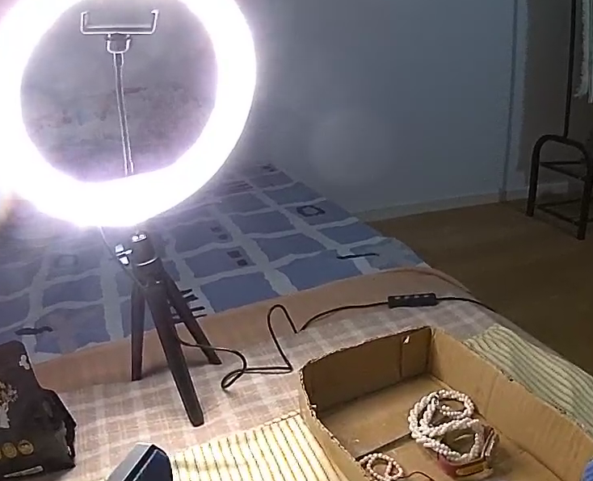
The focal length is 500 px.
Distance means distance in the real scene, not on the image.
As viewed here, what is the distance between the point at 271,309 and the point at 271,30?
130.4cm

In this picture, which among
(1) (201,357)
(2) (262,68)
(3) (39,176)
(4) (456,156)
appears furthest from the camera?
(4) (456,156)

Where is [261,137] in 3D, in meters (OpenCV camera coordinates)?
(-0.134, -0.380, 1.814)

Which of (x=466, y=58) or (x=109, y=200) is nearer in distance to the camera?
(x=109, y=200)

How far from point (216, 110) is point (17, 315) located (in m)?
0.602

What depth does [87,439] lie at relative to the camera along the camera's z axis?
1.573 ft

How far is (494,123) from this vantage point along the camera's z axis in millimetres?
2120

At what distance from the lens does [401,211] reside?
2.121 meters

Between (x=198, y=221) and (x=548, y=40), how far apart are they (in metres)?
1.899

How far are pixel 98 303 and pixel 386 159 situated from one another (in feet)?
4.801

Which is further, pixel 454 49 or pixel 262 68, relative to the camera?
pixel 454 49

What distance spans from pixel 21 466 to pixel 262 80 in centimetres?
156.3

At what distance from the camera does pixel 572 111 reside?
2106 millimetres

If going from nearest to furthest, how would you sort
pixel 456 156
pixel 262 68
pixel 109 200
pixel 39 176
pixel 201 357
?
pixel 39 176 → pixel 109 200 → pixel 201 357 → pixel 262 68 → pixel 456 156

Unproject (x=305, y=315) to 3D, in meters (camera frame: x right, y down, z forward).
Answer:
(0.013, 0.105, 0.694)

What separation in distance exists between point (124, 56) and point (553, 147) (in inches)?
83.96

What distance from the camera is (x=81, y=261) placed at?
100.9 cm

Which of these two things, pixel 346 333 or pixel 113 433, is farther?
pixel 346 333

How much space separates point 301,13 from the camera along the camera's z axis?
67.12 inches

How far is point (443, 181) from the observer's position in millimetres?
2139

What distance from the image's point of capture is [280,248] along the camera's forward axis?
39.07 inches

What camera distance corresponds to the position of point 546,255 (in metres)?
1.638

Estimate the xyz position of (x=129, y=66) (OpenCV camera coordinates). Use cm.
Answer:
(-15.6, -16.2, 42.3)
